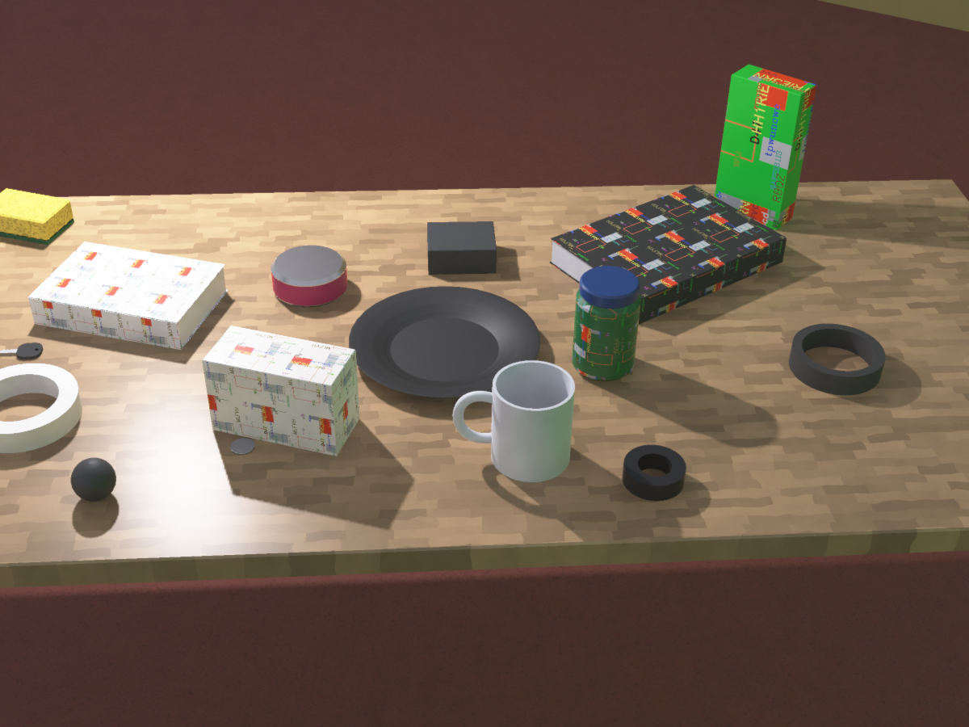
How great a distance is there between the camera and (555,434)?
3.737 feet

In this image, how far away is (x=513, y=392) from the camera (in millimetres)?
1188

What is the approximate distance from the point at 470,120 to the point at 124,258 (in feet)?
6.427

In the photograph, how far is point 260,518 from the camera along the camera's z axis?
1122mm

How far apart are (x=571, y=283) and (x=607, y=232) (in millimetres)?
83

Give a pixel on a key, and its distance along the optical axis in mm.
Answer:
(25, 350), 1315 mm

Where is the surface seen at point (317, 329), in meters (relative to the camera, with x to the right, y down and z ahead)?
(-0.183, -0.038, 1.362)

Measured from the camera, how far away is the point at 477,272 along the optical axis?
145.5 cm

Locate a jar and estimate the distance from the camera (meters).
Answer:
[606,323], 1.242 meters

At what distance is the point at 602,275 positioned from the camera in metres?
1.258

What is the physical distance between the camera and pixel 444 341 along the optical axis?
1.340 metres

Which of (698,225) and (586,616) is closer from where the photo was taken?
(698,225)

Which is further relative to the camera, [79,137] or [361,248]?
[79,137]

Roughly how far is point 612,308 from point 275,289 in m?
0.400

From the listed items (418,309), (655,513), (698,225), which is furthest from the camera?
(698,225)

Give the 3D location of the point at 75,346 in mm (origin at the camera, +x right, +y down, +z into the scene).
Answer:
(-438, -18, 1329)

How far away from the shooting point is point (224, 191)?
2.933 m

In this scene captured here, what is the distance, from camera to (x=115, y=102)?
332.1 centimetres

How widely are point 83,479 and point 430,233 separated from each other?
52.8 centimetres
